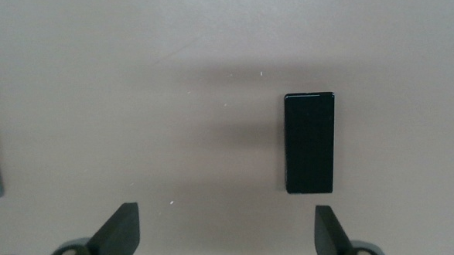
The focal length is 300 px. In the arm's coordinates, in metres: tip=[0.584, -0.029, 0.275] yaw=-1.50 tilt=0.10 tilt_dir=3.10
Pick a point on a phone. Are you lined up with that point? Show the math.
Phone: at (309, 142)
Going straight down, the gripper lands at: (242, 102)
Gap right in the image: about 0.100 m
Gap up in the image: about -0.060 m
Image right, in the arm's axes = (cos(yaw), sin(yaw)) = (cos(-1.50), sin(-1.50)) = (0.071, -0.997)
Image up, in the arm's axes = (-sin(yaw), cos(yaw)) = (0.997, 0.071)
Move = gap right * image right + gap up * image up = 0.100 * (0.071, -0.997) + (-0.060) * (0.997, 0.071) = (-0.053, -0.104) m
New position = tip + move = (0.584, -0.029) + (-0.053, -0.104) = (0.531, -0.133) m
Distance to move = sqrt((-0.053)^2 + (-0.104)^2) = 0.117 m
Lined up (within 0.02 m)? 0.117 >= 0.02, so no
